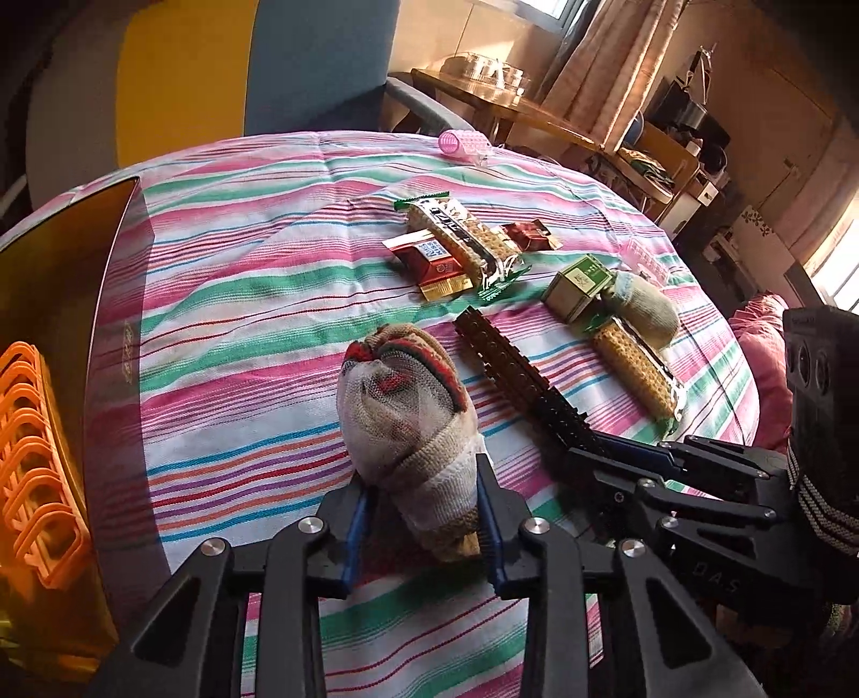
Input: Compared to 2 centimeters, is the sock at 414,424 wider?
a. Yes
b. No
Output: a
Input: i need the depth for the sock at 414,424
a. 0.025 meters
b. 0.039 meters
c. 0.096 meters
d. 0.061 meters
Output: c
